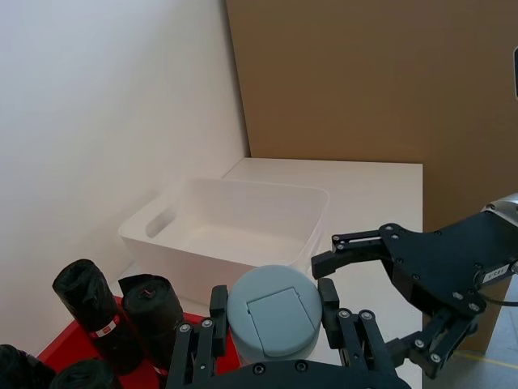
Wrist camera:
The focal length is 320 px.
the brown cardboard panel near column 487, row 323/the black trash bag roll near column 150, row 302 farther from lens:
brown cardboard panel
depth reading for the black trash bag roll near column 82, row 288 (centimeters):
32.5
